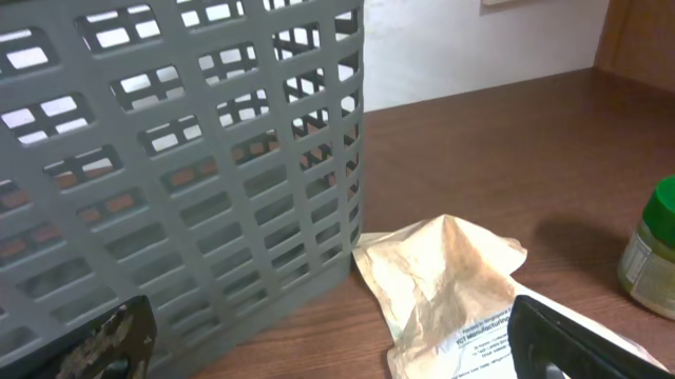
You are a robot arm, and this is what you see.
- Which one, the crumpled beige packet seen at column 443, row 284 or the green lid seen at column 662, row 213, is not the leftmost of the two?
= the green lid
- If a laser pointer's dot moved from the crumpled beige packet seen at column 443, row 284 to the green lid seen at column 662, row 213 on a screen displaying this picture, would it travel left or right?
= right
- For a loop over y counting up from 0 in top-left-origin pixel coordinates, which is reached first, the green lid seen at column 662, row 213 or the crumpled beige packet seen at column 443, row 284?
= the green lid
